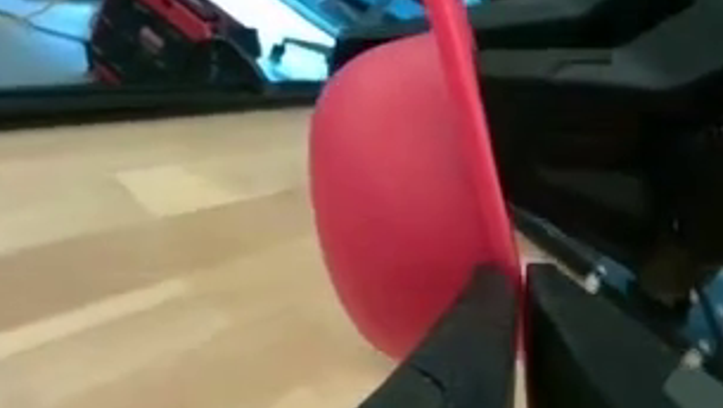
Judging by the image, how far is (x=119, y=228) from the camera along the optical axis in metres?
0.465

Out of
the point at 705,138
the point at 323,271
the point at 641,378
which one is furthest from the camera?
the point at 323,271

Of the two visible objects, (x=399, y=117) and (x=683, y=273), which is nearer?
(x=399, y=117)

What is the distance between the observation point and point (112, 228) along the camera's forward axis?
461 millimetres

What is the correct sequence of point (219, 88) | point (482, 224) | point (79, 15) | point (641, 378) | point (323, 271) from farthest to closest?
1. point (79, 15)
2. point (219, 88)
3. point (323, 271)
4. point (482, 224)
5. point (641, 378)

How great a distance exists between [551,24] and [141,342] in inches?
11.60

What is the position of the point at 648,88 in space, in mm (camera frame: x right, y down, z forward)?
(58, -23, 149)

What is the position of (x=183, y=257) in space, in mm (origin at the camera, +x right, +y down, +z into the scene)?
(-104, 31, 470)

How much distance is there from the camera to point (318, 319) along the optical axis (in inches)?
18.88

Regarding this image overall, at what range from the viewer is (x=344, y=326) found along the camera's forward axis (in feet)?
1.591

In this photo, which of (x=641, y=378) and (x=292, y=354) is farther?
(x=292, y=354)

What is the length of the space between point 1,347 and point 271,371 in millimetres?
131

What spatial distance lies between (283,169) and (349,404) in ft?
0.802

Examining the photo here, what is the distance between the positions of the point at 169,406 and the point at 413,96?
0.287 metres

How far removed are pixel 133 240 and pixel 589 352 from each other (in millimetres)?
415

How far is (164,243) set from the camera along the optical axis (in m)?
0.472

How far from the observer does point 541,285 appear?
0.313 feet

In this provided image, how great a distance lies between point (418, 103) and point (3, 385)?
0.285 m

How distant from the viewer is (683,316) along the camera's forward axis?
68.4 centimetres

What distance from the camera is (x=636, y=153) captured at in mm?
160

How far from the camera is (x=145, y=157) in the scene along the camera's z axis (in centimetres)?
54.1

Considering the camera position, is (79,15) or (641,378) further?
(79,15)

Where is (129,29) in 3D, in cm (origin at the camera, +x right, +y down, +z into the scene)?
(-76.6, -58.3, 260.9)
